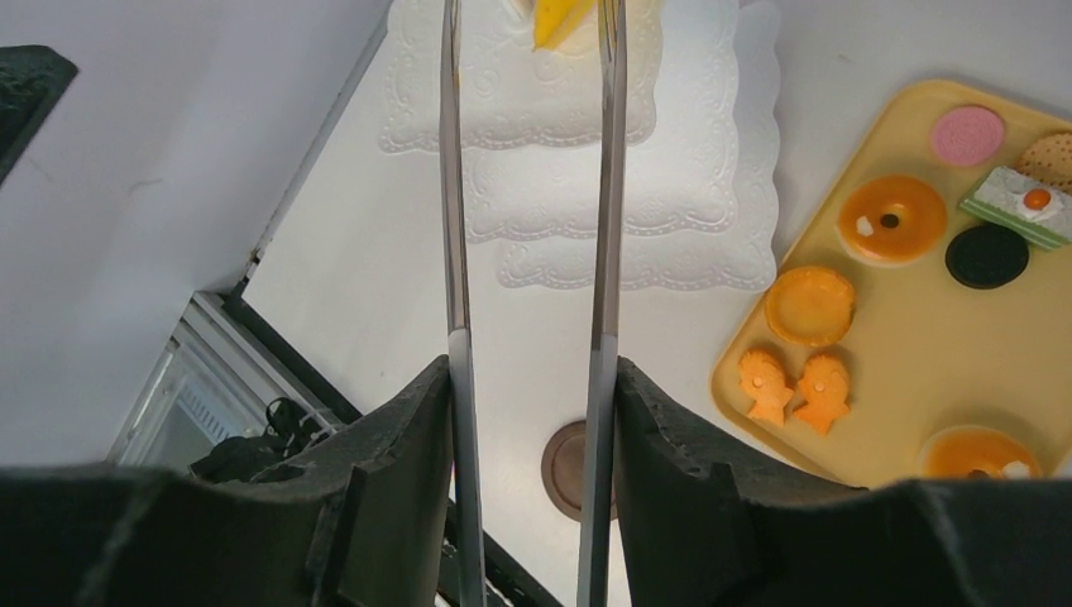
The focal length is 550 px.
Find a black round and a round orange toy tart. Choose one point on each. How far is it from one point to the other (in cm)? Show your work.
Black round: at (987, 253), depth ≈ 38.6 cm
Round orange toy tart: at (891, 220), depth ≈ 39.8 cm
Offset across the image ≈ 6.6 cm
Depth offset = 39.8 - 38.6 = 1.2 cm
Straight-line distance = √(offset across the image² + depth offset²) = √(6.6² + 1.2²) = 6.7 cm
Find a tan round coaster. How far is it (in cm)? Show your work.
Pixel: (564, 452)
Opposite edges: (560, 510), (564, 427)
Span in pixels = √((564 - 560)² + (510 - 427)²) = 83 px
Real span ≈ 7.5 cm
Distance from the camera = focal length · real span / span in pixels = 550 · 7.5 / 83 = 49.7 cm
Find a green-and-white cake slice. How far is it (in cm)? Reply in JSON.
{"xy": [995, 202], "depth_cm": 36.7}
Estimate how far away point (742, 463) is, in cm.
7.9
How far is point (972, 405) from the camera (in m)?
0.39
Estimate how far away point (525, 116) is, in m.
0.26
